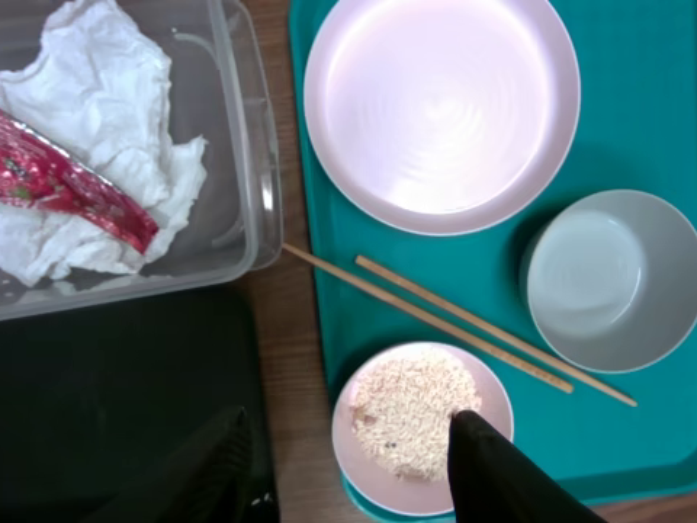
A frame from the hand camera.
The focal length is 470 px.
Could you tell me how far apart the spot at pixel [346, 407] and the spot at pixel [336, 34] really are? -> Estimated: 256 millimetres.
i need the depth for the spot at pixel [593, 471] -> Looks like 365 millimetres.
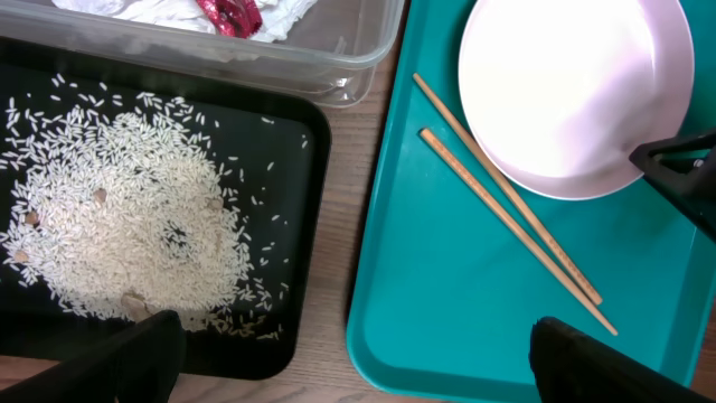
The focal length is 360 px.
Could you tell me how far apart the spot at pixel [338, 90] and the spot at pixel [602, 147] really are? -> Estimated: 219 millimetres.
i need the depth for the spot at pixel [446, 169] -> Looks like 284 millimetres.
